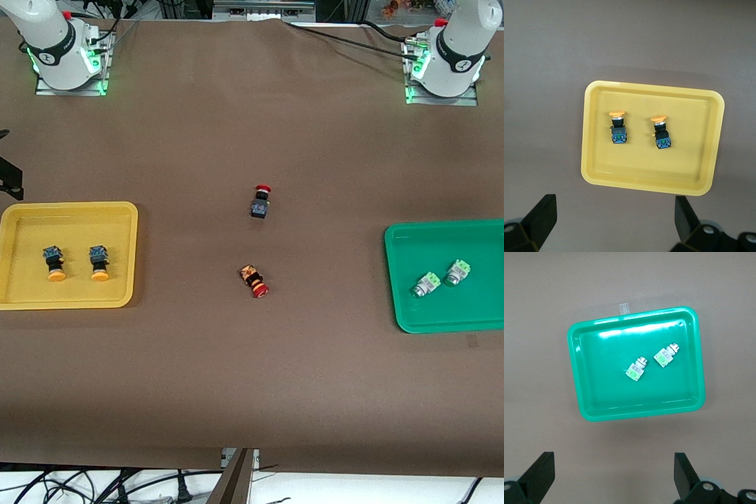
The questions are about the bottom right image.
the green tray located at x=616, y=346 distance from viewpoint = 54.2 cm
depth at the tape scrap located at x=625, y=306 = 52.3 cm
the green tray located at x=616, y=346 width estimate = 32.8 cm
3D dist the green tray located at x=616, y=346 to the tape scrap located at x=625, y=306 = 10.4 cm
